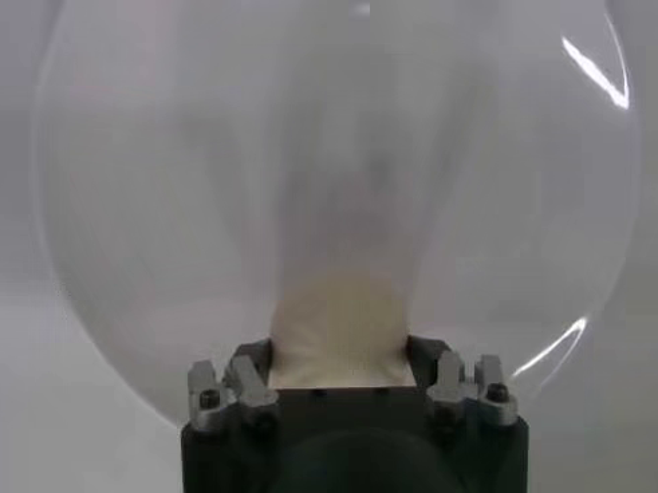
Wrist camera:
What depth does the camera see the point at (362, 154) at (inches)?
9.8 in.

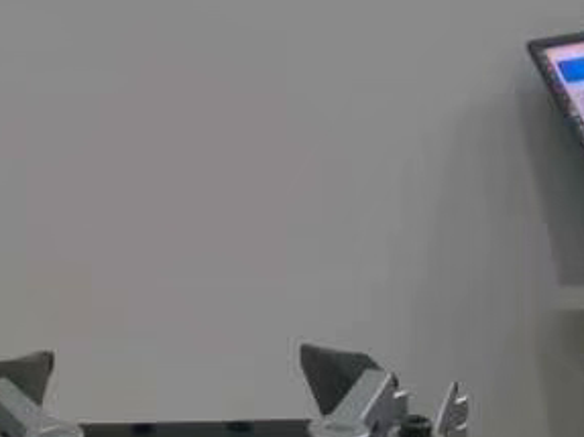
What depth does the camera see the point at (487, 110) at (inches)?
28.7 in.

